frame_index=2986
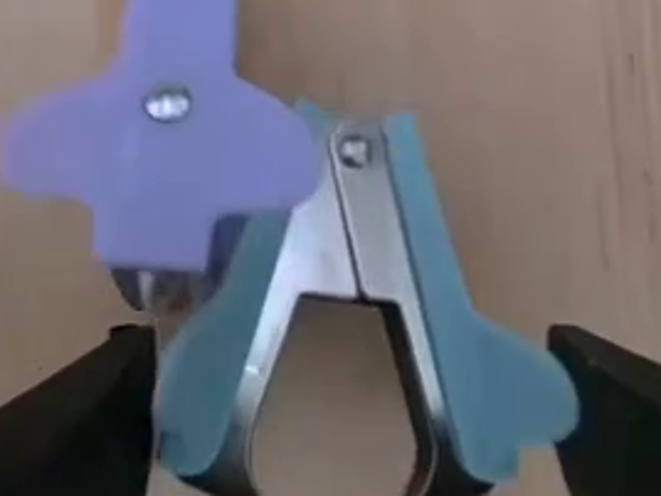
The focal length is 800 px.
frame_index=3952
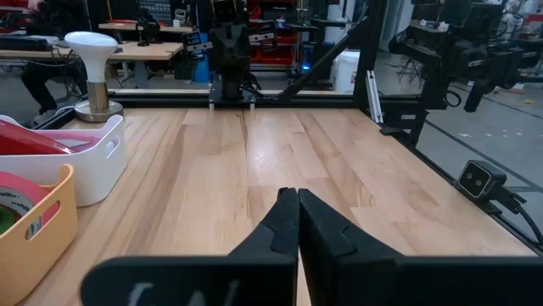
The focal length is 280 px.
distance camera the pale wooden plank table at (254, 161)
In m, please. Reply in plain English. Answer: The pale wooden plank table at (254, 161) sits about 0.483 meters away.
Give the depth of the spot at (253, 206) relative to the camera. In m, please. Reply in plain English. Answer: 0.374 meters.
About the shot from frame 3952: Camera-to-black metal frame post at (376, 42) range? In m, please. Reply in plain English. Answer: Estimated at 0.717 meters.
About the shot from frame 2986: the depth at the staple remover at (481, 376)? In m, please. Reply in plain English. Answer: I'd estimate 0.101 meters.
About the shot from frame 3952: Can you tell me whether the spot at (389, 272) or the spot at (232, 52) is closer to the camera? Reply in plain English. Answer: The spot at (389, 272) is in front.
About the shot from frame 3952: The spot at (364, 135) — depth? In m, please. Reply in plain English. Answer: About 0.617 meters.
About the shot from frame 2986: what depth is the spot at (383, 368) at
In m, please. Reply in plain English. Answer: Close to 0.128 meters.
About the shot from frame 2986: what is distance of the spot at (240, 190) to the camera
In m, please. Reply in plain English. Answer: About 0.080 meters.
